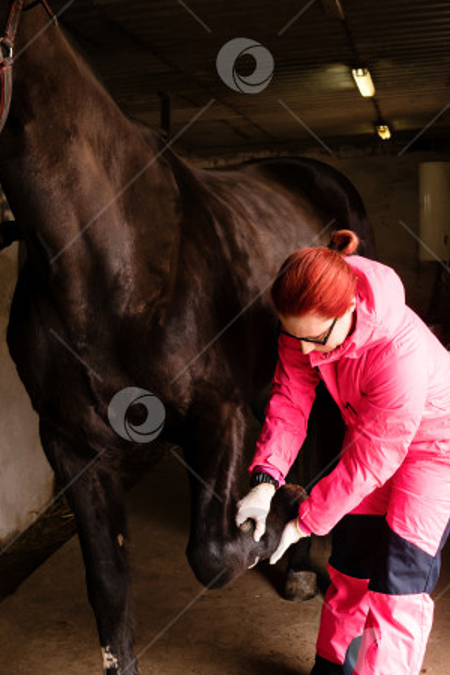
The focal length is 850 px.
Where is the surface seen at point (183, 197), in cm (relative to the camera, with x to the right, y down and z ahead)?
(-11, -39, 234)

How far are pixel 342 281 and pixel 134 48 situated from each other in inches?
199

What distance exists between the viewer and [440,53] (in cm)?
709

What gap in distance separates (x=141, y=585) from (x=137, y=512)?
92cm

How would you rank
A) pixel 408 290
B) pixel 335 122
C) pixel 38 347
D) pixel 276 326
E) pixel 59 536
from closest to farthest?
pixel 38 347 → pixel 276 326 → pixel 59 536 → pixel 335 122 → pixel 408 290

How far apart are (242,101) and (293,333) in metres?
7.57

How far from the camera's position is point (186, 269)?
2.24 metres

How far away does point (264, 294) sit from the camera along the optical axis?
2.65 m

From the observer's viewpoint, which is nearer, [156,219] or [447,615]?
[156,219]

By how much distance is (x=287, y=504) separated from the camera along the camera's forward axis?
218 centimetres

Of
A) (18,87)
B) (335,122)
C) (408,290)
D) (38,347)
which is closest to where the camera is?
(18,87)

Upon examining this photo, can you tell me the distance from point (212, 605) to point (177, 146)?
31.7 feet

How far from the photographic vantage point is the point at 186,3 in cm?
529

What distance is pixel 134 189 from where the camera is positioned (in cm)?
214

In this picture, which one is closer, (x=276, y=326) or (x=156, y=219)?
(x=156, y=219)

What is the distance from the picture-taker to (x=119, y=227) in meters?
2.08

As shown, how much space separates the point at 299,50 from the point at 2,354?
400cm

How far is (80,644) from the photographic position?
2944 millimetres

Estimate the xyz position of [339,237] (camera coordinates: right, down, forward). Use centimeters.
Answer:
(30, -26, 225)

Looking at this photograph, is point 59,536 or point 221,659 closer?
point 221,659

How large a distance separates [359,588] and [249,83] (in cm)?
724

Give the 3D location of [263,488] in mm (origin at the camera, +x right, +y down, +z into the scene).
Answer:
(96, 378, 2142)

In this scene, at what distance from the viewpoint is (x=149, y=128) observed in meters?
2.34
